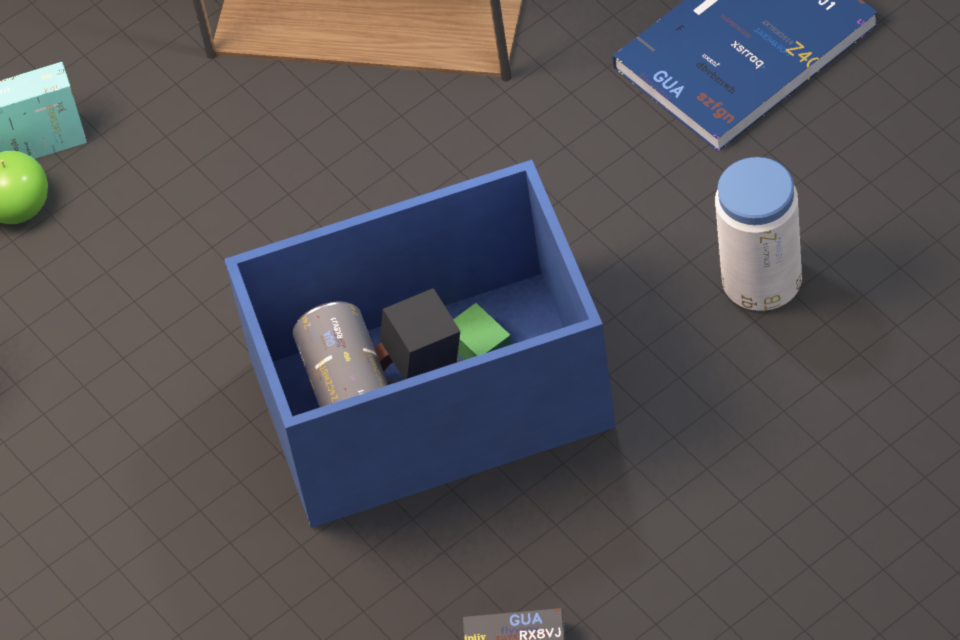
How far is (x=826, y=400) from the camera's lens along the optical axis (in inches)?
141.59

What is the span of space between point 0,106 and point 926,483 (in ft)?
3.217

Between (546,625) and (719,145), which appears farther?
(719,145)

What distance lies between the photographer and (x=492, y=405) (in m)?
3.510

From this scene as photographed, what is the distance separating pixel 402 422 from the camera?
3485 millimetres

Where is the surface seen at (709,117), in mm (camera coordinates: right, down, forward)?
(225, -198, 3773)

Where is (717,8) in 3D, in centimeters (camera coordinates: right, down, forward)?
(23.7, -31.1, 385.0)

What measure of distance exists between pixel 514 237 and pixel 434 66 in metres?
0.289

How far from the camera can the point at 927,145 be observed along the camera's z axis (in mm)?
3753

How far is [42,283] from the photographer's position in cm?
376.4

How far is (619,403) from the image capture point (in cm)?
361.7

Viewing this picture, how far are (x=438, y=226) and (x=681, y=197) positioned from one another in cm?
28.1

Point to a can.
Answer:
(337, 352)

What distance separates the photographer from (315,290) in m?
3.613

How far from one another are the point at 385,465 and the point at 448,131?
1.432 ft

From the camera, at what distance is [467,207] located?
11.770 feet

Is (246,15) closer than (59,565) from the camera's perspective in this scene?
No
